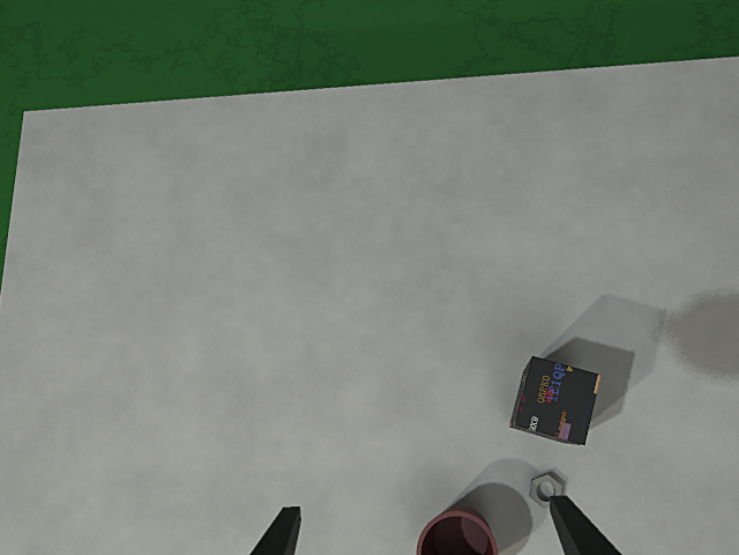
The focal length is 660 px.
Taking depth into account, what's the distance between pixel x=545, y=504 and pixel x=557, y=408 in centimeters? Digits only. 14
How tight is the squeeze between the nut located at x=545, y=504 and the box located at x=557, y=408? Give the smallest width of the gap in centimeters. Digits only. 3
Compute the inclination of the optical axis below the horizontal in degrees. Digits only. 73
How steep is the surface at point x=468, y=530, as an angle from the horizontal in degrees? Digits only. 0
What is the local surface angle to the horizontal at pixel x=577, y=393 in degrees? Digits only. 0
